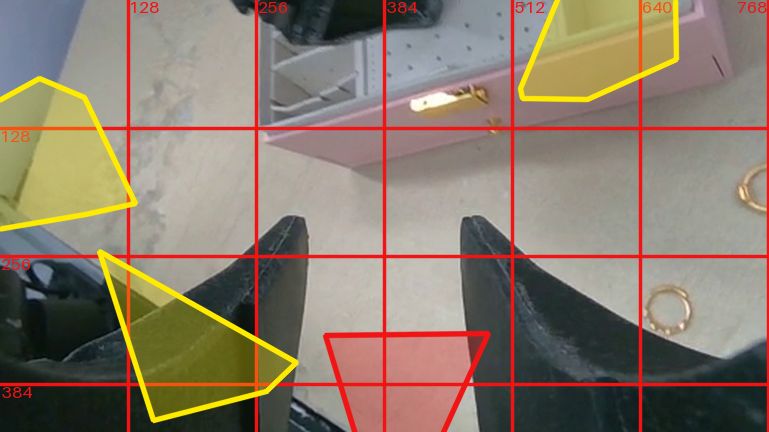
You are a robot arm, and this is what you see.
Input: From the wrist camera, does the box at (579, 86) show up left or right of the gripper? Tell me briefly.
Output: Right, that's it.
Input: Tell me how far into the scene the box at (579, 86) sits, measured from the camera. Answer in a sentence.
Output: I'd estimate 29.7 centimetres.
